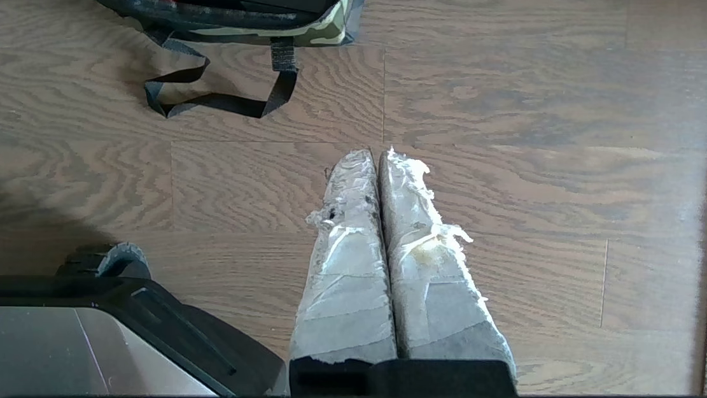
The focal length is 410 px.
Query: What is the depth value of the bag at <319, 30>?
Result: around 437 millimeters
Query: Along the viewing direction, how far away is pixel <57, 104>?
Result: around 575 millimeters
Query: Give me the depth of pixel <200, 28>.
Result: around 434 millimeters
Query: Checking: how far is pixel <560, 241> from my camera right now?
Result: around 589 millimeters
Query: How far does the camera sit from pixel <651, 90>?
Result: around 565 millimeters
Query: Distance, pixel <651, 90> to the bag at <319, 30>?
Result: around 464 millimeters
Query: I'd like the distance from the camera to pixel <609, 79>.
Result: around 563 millimeters
Query: What distance separates pixel <567, 279> from the camera?
Result: around 596 millimeters
